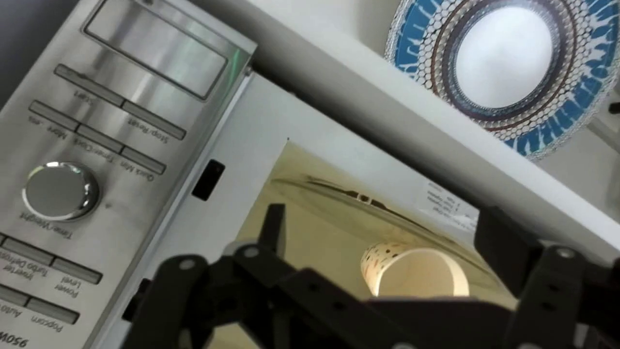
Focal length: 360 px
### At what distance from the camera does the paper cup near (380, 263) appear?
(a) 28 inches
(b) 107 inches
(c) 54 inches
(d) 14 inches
(d)

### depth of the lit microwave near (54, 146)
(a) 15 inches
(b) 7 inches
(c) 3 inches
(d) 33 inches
(b)

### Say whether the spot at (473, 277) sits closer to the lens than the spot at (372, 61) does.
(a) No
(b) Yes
(a)

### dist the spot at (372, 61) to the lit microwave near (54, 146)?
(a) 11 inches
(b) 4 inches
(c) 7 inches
(c)

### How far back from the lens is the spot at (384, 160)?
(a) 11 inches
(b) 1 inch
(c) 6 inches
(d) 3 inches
(a)

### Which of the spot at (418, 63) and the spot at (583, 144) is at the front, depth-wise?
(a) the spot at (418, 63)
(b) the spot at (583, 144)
(a)

